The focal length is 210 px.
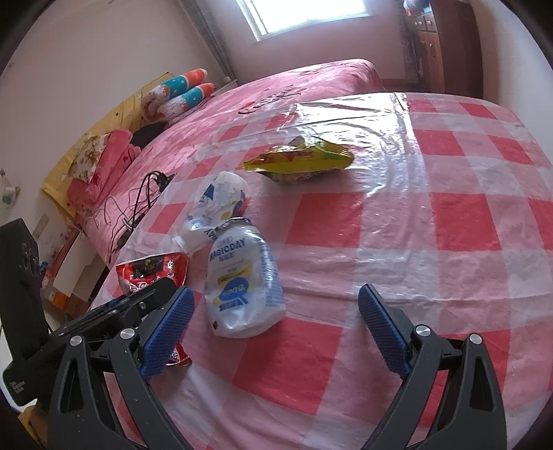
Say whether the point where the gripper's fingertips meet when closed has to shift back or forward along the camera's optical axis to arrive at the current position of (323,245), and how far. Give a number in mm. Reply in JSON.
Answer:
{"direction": "forward", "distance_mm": 21}

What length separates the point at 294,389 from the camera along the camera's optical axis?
95mm

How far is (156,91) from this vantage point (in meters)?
1.353

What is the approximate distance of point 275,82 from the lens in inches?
43.14

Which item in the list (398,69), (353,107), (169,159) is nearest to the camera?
(353,107)

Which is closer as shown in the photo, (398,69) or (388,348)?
(388,348)

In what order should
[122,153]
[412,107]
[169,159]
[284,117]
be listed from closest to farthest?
[412,107] < [284,117] < [169,159] < [122,153]

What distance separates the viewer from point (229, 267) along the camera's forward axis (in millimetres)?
147

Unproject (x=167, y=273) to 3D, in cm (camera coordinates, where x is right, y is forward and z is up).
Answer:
(-9.5, 16.3, -3.7)

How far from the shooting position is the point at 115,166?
1199 mm

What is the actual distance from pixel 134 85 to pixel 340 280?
264.3 centimetres

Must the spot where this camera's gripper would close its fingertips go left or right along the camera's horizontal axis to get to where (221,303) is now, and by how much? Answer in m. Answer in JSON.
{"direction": "left", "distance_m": 0.037}

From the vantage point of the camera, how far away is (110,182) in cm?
117.6

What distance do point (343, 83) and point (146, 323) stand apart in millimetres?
946

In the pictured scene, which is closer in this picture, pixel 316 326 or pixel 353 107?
pixel 316 326

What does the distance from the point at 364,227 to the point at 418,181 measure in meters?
0.069

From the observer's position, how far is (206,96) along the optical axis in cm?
175.9

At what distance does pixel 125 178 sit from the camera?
1.143 m

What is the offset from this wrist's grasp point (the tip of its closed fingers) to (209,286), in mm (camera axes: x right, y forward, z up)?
(-52, 16, -5)

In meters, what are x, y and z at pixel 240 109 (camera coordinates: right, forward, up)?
(-0.178, 0.862, 0.552)

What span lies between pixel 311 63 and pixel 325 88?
1.840 metres

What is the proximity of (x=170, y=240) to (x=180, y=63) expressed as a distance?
2866 millimetres

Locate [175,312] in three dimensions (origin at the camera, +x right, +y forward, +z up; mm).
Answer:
(-50, 88, -40)

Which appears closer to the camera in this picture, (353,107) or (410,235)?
(410,235)

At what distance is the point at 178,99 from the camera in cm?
153.6

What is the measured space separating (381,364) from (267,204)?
0.536 feet

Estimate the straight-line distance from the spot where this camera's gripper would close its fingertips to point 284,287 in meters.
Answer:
0.012
